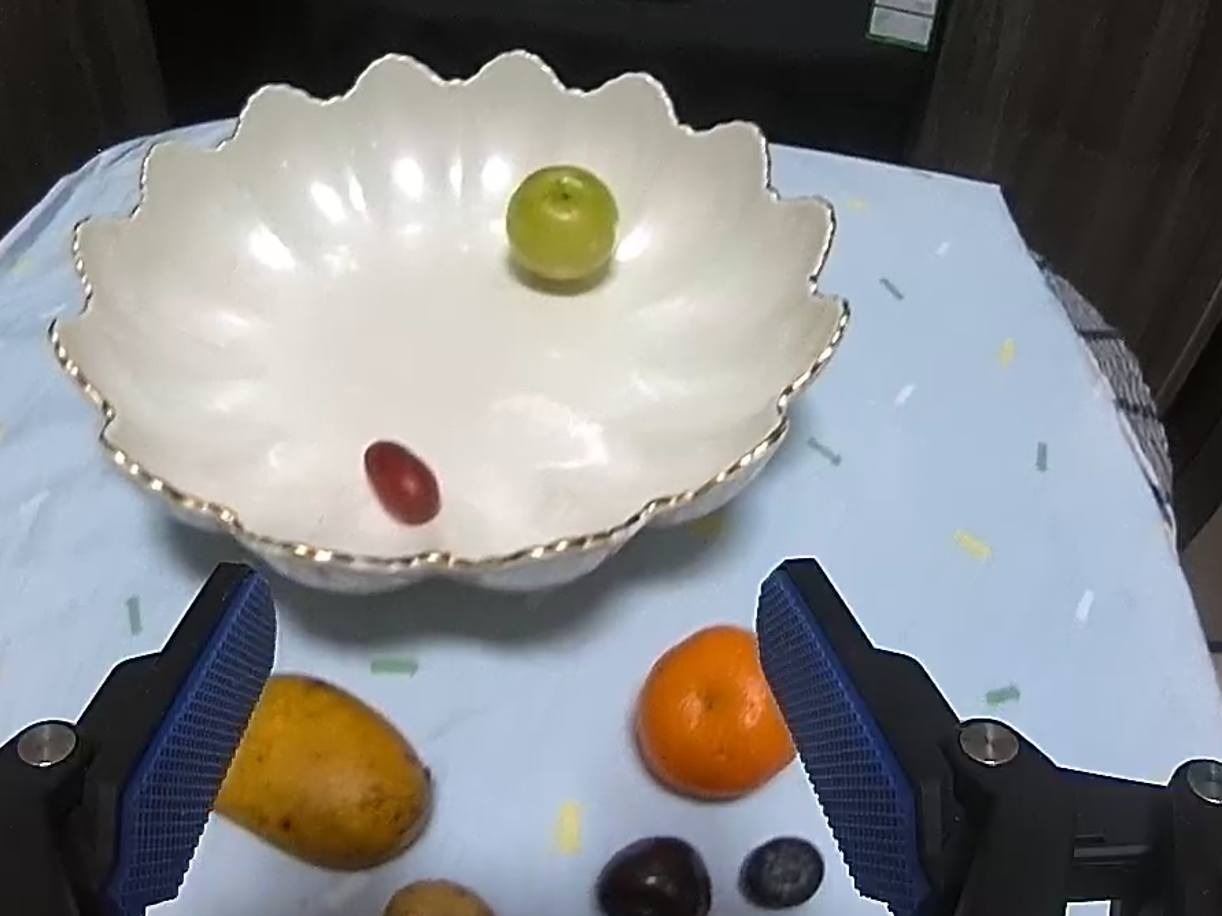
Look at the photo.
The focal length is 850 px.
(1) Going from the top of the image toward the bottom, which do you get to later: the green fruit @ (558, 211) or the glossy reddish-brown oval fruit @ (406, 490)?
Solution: the glossy reddish-brown oval fruit
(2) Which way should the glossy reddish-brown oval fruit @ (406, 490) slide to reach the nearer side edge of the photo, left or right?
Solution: left
